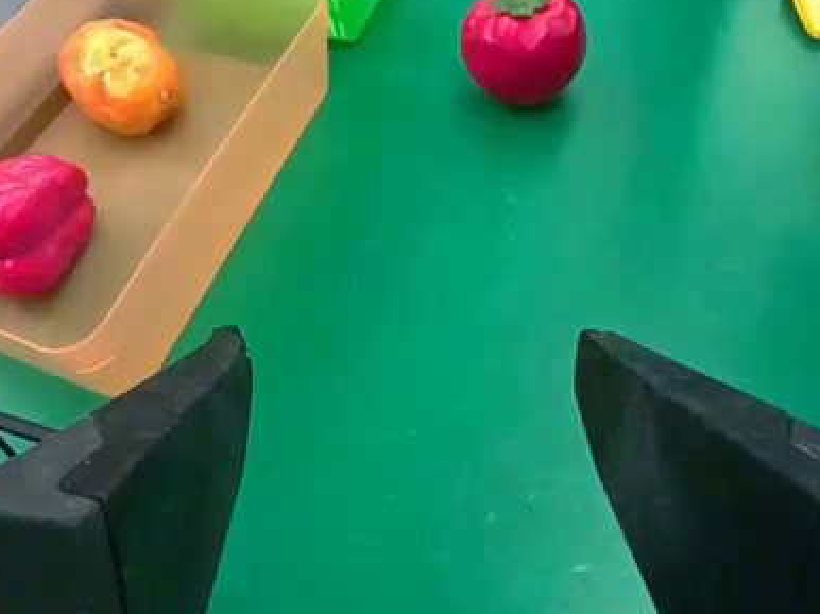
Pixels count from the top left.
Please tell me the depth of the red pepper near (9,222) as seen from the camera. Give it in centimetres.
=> 33.1 centimetres.
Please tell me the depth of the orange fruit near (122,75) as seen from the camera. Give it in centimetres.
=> 39.5 centimetres.
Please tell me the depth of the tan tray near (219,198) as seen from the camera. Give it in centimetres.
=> 34.0 centimetres.
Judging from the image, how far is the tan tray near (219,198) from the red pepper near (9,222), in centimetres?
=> 10.1 centimetres
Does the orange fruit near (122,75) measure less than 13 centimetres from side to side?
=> yep
